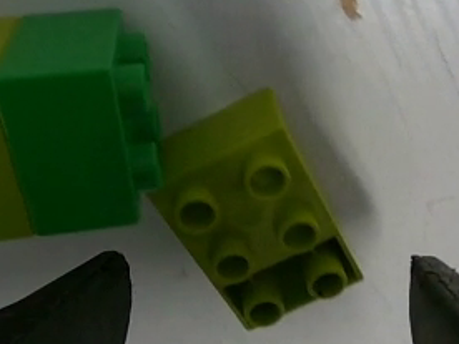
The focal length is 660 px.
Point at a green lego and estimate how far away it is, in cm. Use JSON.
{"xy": [241, 201], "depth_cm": 13.7}
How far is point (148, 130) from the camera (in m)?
0.121
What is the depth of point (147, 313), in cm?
17.5
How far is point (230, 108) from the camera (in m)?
0.144
